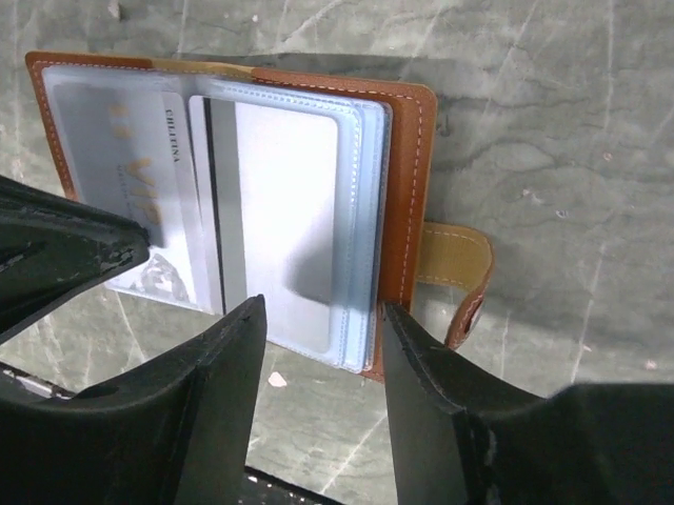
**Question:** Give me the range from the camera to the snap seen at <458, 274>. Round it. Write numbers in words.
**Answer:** fifteen centimetres

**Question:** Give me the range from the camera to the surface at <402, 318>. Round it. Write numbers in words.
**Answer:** twelve centimetres

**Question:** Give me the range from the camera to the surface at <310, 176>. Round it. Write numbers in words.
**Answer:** fourteen centimetres

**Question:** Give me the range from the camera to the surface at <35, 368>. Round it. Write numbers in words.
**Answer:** thirty-one centimetres

